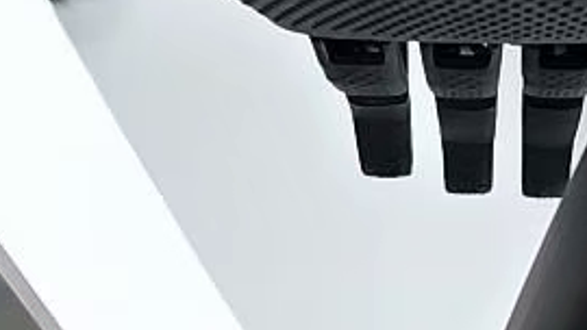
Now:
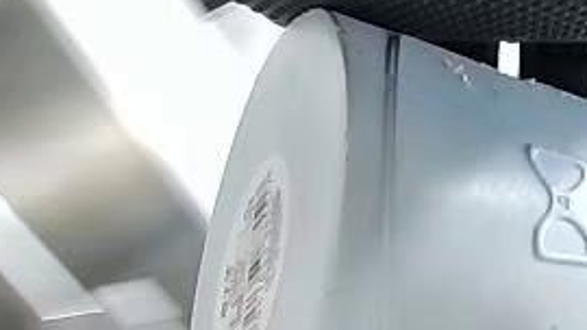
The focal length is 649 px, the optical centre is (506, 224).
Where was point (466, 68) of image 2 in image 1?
moved
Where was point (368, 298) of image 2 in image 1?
out of view
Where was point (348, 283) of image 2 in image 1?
out of view
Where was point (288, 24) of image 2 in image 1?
on the gripper
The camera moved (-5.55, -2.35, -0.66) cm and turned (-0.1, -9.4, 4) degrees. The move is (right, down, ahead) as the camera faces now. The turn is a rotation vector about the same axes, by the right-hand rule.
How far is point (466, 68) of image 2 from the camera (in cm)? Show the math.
Match in image 1: it moved, so can't triangulate
Estimated depth: about 7.6 cm
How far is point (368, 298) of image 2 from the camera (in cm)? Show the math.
Match in image 1: out of view, so can't triangulate
Estimated depth: about 6.6 cm
